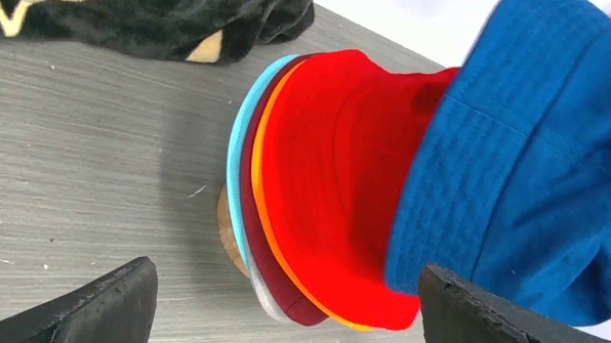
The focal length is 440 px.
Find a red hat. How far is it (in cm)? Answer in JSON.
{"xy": [339, 174], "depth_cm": 30.7}
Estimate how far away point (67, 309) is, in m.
0.096
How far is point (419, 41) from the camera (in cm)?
78.4
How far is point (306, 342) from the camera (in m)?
0.492
